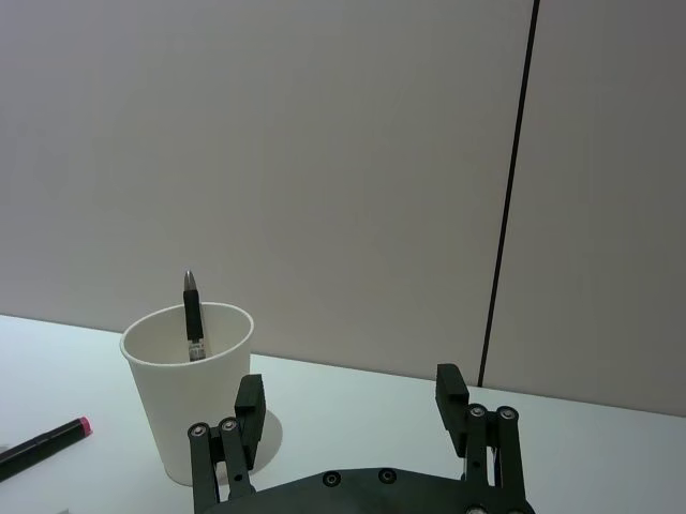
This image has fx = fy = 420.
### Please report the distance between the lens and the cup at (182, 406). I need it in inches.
Approximately 10.7 inches.

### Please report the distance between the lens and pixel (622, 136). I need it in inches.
Approximately 12.8 inches.

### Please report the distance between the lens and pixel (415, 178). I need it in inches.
Approximately 14.8 inches.

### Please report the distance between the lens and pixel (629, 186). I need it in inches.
Approximately 13.2 inches.

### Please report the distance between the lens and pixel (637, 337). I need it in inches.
Approximately 14.8 inches.

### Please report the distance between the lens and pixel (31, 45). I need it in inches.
Approximately 16.3 inches.

